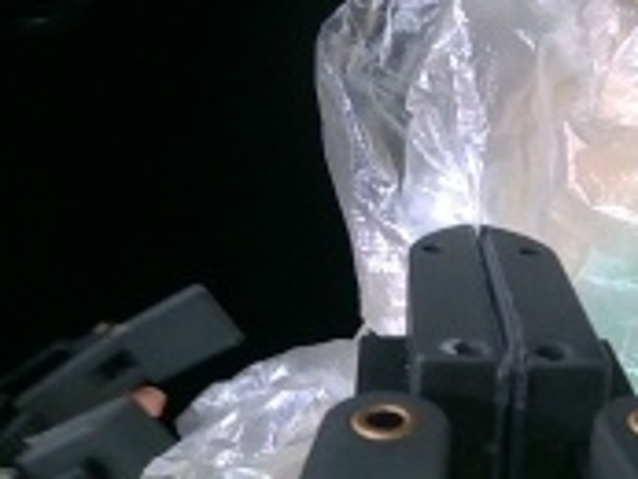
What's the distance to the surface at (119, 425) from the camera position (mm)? Roughly 226 mm.
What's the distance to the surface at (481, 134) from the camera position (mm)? Roughly 158 mm.
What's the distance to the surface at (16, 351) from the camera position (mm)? Roughly 1014 mm.
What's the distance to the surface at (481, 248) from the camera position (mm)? Roughly 120 mm.
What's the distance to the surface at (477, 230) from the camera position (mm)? Roughly 136 mm.
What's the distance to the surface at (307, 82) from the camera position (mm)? Roughly 1075 mm.
